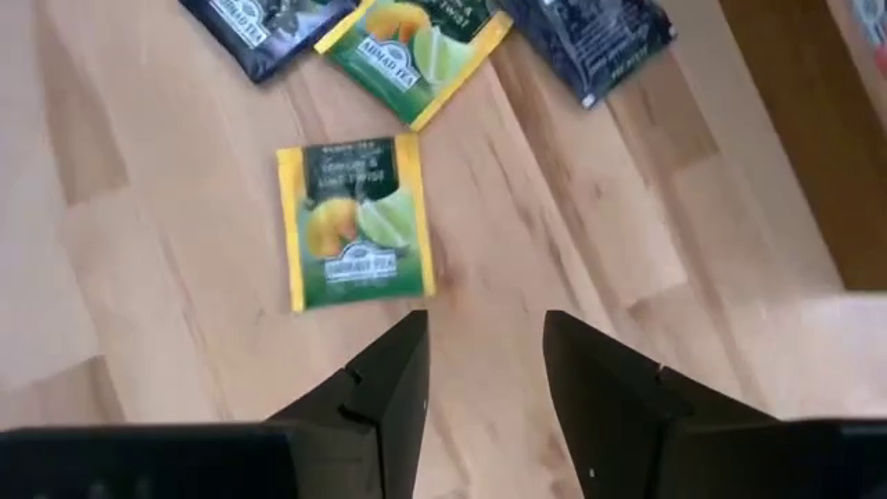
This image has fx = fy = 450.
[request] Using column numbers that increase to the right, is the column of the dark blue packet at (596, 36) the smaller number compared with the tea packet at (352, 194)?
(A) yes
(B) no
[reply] B
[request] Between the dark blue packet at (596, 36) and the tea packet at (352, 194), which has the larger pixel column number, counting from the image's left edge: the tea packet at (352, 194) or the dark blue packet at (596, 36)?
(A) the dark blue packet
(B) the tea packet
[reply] A
